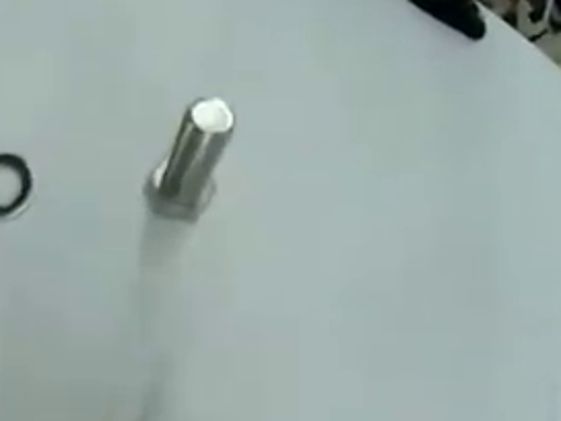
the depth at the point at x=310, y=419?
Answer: Close to 19.2 cm.
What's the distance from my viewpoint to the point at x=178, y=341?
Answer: The camera is 18.2 cm from the point at x=178, y=341.
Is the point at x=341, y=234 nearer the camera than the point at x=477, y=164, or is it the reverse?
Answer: The point at x=341, y=234, by the look of it.
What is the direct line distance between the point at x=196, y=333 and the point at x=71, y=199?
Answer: It's about 8.6 cm.
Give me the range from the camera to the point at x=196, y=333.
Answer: 18.7 cm, roughly.
